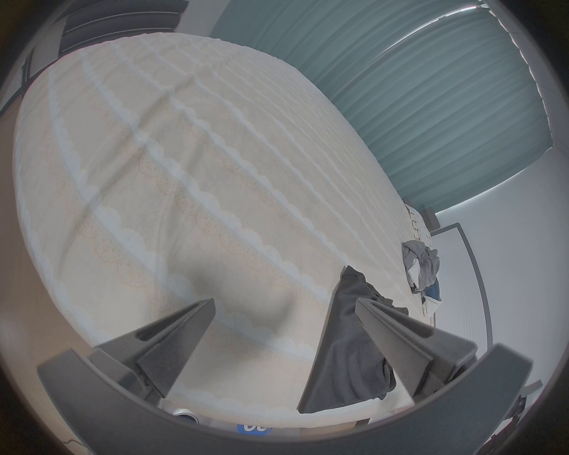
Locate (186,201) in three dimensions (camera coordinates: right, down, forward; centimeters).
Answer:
(-9.1, -2.5, 13.0)

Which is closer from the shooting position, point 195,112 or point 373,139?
point 195,112

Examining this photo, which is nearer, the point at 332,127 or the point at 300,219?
the point at 300,219

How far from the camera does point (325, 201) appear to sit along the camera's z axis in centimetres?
27.9

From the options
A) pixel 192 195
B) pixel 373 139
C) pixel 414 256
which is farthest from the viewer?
pixel 373 139

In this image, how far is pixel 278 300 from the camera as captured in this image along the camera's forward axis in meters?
0.151

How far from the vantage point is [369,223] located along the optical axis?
1.276ft

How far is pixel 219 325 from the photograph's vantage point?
10.9 cm

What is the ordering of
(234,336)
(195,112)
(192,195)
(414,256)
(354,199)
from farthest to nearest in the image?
(414,256) → (354,199) → (195,112) → (192,195) → (234,336)

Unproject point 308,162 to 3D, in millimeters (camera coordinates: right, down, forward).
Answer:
(50, -131, 293)

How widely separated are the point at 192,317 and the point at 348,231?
28.6cm

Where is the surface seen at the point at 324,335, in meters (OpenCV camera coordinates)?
(0.052, 0.137, 0.168)

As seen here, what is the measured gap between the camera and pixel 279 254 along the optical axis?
17.5 centimetres

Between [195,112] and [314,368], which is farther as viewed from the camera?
[195,112]

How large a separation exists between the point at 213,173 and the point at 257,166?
0.213 ft

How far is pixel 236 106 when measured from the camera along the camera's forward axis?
221mm

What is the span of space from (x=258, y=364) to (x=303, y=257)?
13.0cm

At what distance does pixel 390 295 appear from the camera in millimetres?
333

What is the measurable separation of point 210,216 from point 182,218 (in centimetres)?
2.6

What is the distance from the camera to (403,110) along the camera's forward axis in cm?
91.9

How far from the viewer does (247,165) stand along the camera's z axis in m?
0.192

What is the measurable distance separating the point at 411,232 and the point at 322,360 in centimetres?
116.8

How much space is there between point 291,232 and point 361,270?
0.175m
